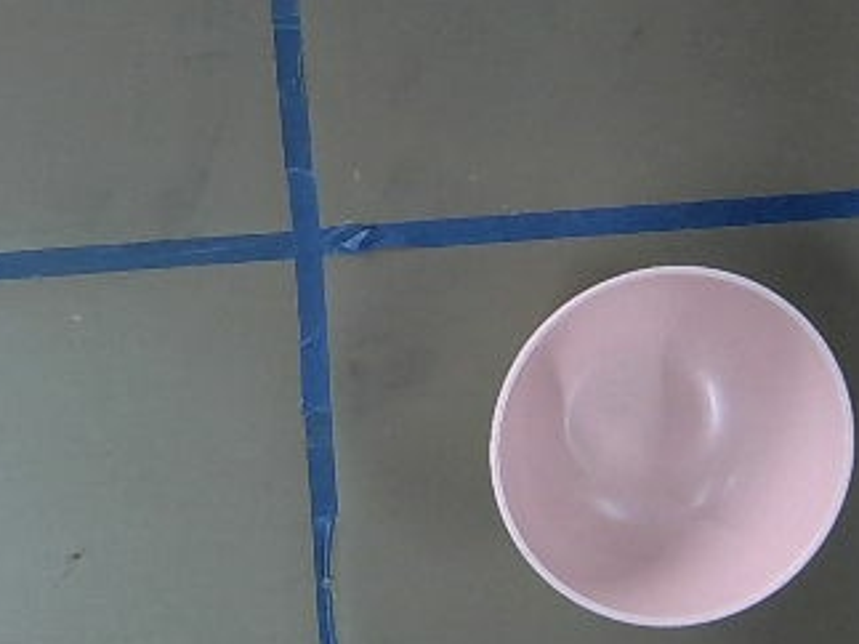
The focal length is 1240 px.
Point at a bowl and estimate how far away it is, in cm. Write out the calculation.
Position in the image: (674, 448)
Opposite edges: (672, 267), (672, 626)
Size in the image = 626 - 267 = 359 px
Actual size ≈ 11.8 cm
Distance from the camera = focal length · actual size / size in the image = 1240 · 11.8 / 359 = 40.8 cm
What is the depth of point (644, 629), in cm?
46.3
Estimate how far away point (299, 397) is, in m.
0.446
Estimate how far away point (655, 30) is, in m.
0.432
